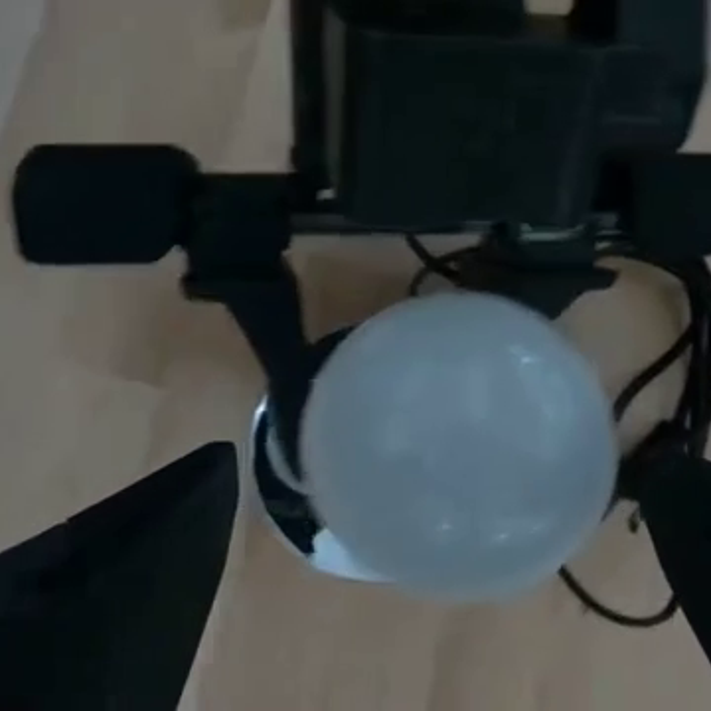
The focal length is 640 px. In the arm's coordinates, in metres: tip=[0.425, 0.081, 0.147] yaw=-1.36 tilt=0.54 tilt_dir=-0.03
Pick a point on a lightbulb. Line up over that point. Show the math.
Lightbulb: at (461, 441)
Going straight down, the gripper lands at: (350, 467)
Gap right in the picture ~ 0.004 m
Gap up in the picture ~ 0.005 m
Picture right, in the arm's axes = (cos(yaw), sin(yaw)) = (cos(-1.36), sin(-1.36)) = (0.209, -0.978)
Picture up, in the arm's axes = (-sin(yaw), cos(yaw)) = (0.978, 0.209)
Move = gap right * picture right + gap up * picture up = 0.004 * (0.209, -0.978) + 0.005 * (0.978, 0.209) = (0.006, -0.003) m
Target = tip + move = (0.425, 0.081) + (0.006, -0.003) = (0.431, 0.078) m
Length of the move = sqrt(0.006**2 + (-0.003)**2) = 0.007 m
Lined up before moving (within 0.02 m)? 0.007 < 0.02, so yes
